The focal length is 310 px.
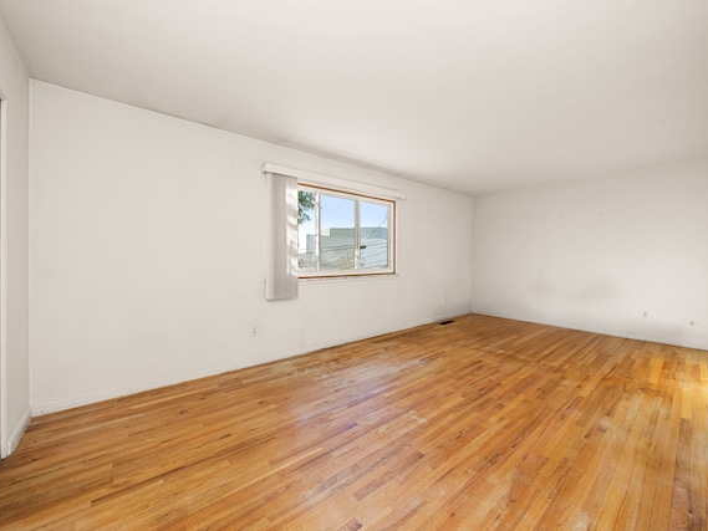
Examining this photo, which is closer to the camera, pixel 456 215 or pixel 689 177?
pixel 689 177

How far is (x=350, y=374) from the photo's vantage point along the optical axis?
128 inches

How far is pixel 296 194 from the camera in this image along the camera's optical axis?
149 inches

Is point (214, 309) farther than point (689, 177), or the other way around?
point (689, 177)

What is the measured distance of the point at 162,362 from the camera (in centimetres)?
301

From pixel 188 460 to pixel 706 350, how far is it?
6.07 meters

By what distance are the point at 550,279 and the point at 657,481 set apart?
14.3ft

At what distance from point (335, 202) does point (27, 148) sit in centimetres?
293

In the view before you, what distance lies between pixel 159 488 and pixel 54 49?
275 centimetres

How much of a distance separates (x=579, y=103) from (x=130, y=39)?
334 centimetres

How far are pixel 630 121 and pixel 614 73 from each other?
1.12m

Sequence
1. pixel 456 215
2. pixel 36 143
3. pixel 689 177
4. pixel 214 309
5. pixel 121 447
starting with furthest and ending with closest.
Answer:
1. pixel 456 215
2. pixel 689 177
3. pixel 214 309
4. pixel 36 143
5. pixel 121 447

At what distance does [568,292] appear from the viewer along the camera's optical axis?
17.3 feet

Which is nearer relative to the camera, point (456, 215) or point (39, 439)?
point (39, 439)

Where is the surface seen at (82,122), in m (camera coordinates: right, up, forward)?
(-2.18, 1.16, 2.64)

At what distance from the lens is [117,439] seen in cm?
218

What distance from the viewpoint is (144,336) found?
2924mm

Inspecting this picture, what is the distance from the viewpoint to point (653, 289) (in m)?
4.43

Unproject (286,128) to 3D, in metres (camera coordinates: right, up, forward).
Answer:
(-0.68, 1.40, 3.25)

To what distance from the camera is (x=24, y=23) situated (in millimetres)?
1888

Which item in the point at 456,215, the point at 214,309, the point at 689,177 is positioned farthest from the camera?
the point at 456,215

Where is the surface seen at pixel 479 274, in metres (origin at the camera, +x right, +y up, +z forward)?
(2.67, -0.18, 6.52)

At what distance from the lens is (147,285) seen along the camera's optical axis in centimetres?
293
